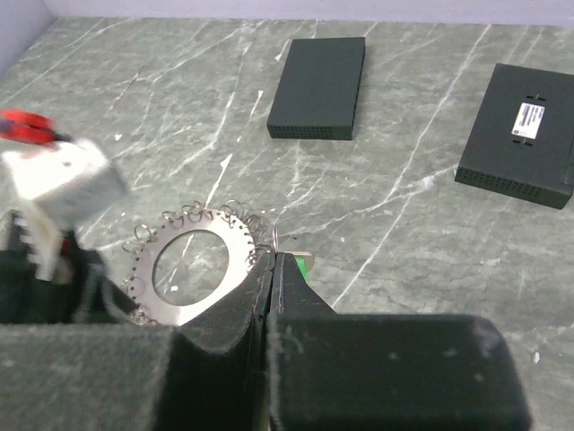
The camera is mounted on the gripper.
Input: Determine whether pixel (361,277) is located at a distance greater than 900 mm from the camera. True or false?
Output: false
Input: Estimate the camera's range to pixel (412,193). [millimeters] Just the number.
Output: 401
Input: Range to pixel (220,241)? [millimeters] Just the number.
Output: 419
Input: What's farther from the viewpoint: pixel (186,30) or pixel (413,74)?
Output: pixel (186,30)
